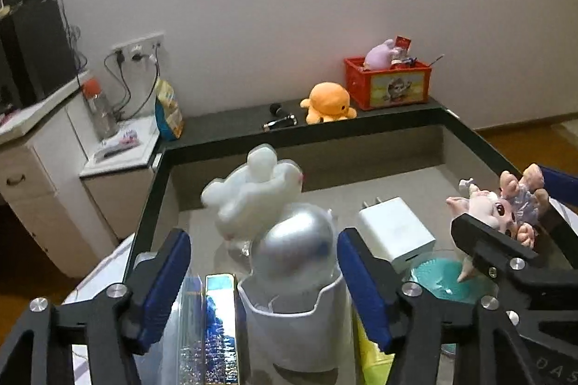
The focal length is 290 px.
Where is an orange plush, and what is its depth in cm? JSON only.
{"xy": [328, 103], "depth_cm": 94.6}
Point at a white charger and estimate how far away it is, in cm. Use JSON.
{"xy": [396, 230], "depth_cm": 17.5}
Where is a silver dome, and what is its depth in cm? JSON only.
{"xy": [296, 244], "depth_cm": 11.6}
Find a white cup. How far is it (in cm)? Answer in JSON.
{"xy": [296, 332], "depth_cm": 10.7}
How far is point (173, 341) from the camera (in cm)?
10.3
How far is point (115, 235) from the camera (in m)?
1.074
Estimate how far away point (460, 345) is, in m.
0.054
